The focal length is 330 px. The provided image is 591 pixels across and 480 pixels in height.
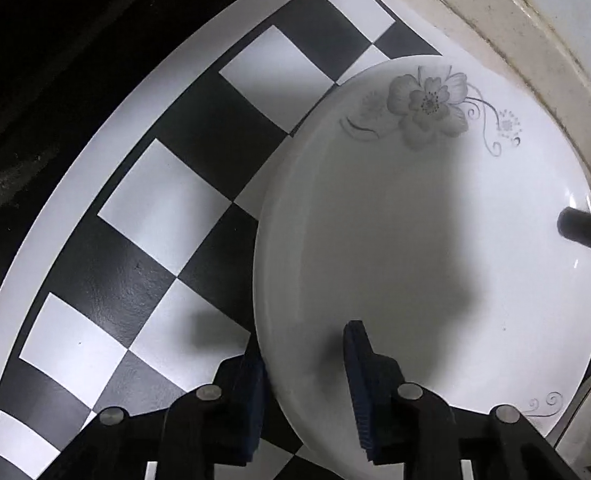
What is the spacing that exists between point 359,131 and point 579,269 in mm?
164

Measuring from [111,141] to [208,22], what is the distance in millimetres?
78

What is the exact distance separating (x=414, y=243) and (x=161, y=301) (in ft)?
0.374

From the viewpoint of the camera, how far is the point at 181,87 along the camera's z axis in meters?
0.131

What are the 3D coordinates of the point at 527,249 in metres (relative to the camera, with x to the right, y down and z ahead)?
(0.134, 0.005, 0.156)

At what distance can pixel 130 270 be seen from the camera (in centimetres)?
12.2

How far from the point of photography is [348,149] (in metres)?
0.129

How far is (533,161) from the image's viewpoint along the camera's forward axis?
5.90 inches

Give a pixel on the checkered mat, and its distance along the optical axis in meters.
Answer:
[153, 212], 0.125 meters

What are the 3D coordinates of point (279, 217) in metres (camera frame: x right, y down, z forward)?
(-0.006, -0.008, 0.118)

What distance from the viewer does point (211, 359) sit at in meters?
0.126

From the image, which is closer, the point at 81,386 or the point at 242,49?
the point at 81,386

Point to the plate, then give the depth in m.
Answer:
(427, 266), 0.146 m

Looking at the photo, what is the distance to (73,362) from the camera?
4.41 inches

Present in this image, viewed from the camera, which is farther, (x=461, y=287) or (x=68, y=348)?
(x=461, y=287)

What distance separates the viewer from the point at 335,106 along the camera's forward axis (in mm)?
129

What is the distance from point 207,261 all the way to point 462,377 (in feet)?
0.451

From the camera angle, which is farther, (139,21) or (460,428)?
(139,21)

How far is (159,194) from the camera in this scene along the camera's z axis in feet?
0.414
